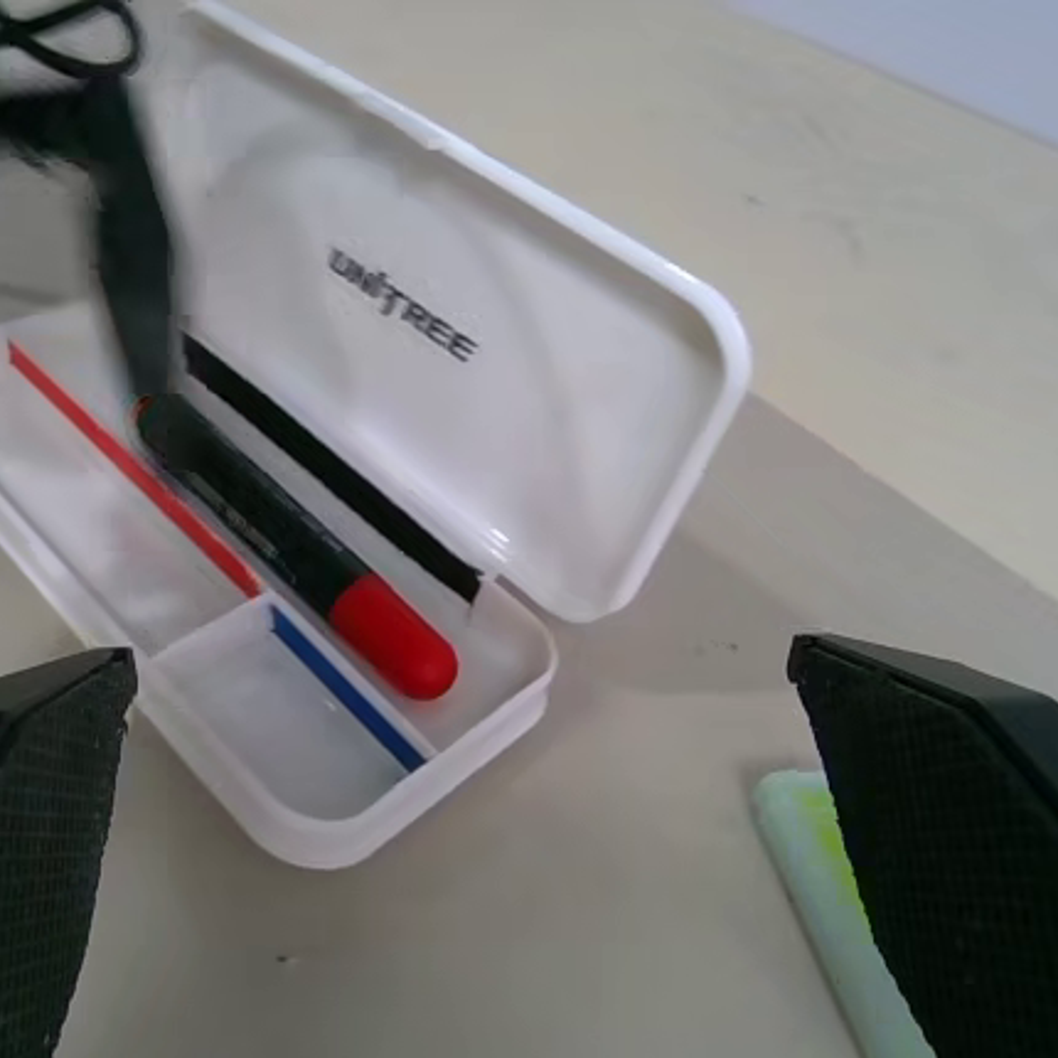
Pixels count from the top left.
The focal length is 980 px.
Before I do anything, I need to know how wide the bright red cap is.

1.8 centimeters

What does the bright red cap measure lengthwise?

3.7 centimeters

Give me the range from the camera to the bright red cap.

25.2 centimeters

